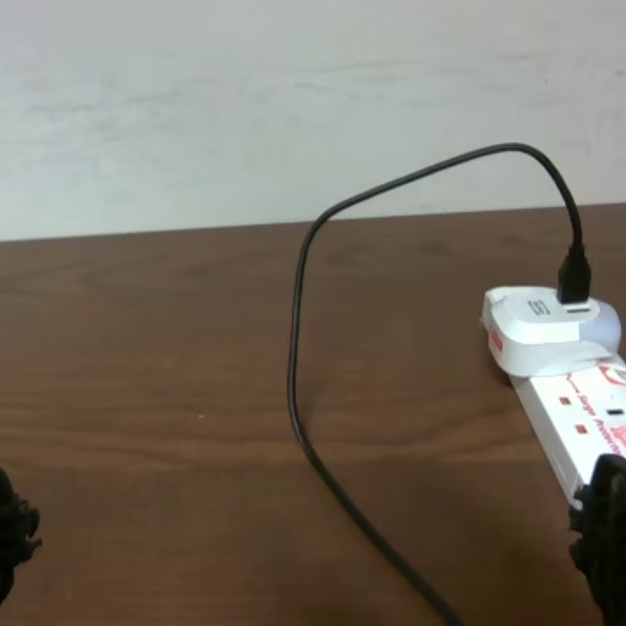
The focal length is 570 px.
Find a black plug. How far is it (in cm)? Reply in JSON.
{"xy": [574, 277], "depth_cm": 32.5}
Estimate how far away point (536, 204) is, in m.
0.60
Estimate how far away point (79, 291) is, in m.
0.52
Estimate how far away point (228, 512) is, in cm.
29.4
